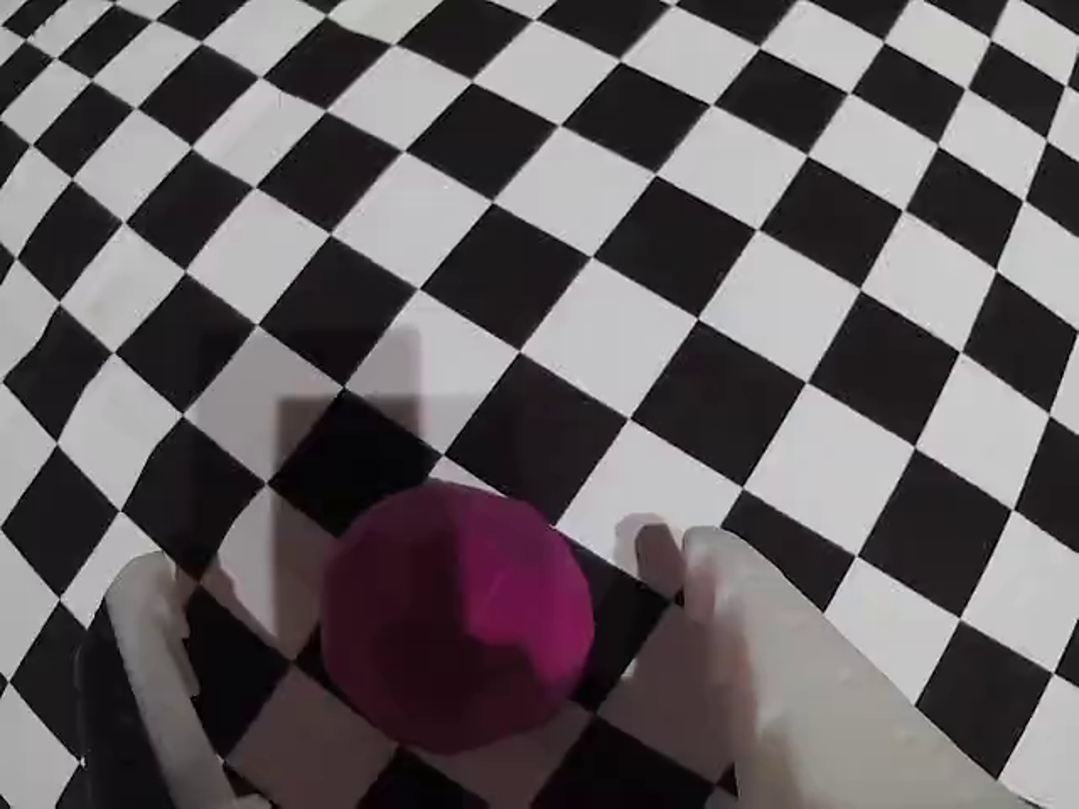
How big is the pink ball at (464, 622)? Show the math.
True span ≈ 3.2 cm
Opposite edges: (325, 584), (585, 656)
Span in pixels = √((585 - 325)² + (656 - 584)²) = 270 px
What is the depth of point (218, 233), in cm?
15.1
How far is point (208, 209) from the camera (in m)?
0.15
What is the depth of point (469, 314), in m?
0.15
